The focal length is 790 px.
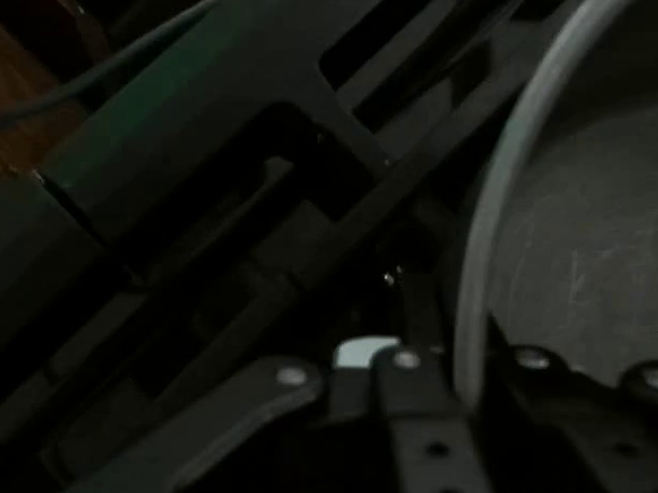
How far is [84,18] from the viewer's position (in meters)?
0.583

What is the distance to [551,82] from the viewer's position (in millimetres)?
132

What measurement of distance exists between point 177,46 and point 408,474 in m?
0.173

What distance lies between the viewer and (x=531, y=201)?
0.195 metres

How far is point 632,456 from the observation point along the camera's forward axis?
98mm

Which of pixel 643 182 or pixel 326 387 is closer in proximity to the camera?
pixel 326 387

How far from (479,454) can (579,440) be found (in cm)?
1.3

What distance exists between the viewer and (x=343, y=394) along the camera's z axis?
0.412ft

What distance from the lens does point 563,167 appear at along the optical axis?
19.6 centimetres

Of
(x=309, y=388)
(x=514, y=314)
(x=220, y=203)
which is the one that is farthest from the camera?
(x=220, y=203)

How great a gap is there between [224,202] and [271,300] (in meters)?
0.048

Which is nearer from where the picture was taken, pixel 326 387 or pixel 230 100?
pixel 326 387

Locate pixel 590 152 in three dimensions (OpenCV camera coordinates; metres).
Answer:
(0.064, -0.023, 0.197)

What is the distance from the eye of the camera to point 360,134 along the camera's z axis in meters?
0.238

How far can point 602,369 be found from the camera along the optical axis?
0.197m

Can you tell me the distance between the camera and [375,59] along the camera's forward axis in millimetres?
270

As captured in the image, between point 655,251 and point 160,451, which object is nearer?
point 160,451

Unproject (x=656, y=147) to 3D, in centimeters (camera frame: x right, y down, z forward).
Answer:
(8.1, -2.5, 20.0)

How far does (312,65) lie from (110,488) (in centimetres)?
16.5

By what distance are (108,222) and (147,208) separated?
1.2 centimetres

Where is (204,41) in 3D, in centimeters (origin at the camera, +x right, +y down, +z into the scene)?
(-3.7, -6.1, 23.2)

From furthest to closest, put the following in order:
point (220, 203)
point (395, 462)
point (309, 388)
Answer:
point (220, 203) → point (309, 388) → point (395, 462)

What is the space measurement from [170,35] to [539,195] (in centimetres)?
35.4
